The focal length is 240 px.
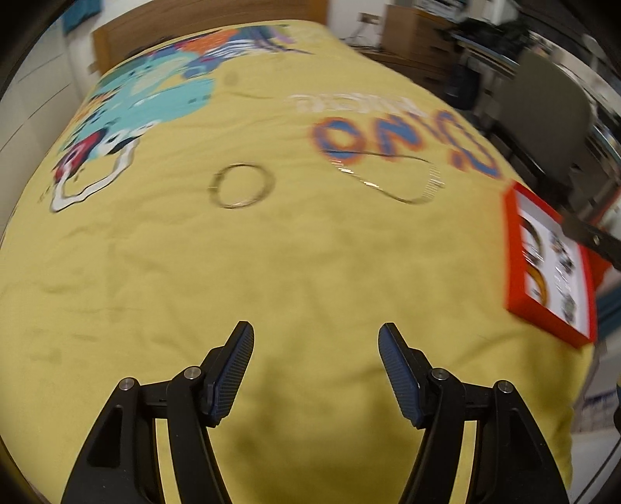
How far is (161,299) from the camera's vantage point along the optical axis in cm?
17.8

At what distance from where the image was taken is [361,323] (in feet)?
0.594

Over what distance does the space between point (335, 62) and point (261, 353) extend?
824 millimetres

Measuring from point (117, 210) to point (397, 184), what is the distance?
0.351 m

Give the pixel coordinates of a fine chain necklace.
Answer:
(392, 182)

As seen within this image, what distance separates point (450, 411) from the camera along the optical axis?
0.175ft

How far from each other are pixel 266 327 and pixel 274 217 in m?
0.105

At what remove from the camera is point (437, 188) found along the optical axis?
0.880ft

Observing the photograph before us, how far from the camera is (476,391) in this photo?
0.213ft

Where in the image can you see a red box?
[550,264]

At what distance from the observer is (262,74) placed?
451 mm

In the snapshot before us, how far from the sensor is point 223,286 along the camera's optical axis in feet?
0.616

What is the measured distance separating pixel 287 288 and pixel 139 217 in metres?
0.195

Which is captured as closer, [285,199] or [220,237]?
[220,237]

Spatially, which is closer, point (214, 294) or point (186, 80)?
point (214, 294)

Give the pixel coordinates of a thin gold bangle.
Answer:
(241, 190)

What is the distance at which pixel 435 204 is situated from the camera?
0.254 metres

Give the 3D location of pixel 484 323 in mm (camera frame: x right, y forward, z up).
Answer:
(165, 186, -57)

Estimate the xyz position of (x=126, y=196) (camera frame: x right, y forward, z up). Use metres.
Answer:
(-0.247, 0.231, 0.089)

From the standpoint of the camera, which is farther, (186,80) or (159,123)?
(186,80)
